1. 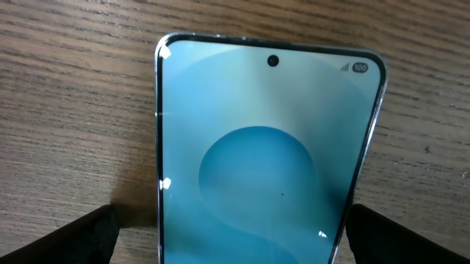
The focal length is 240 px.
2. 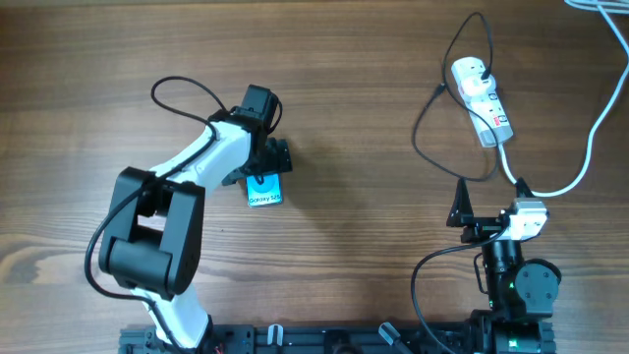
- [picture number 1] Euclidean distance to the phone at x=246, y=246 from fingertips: 13 mm
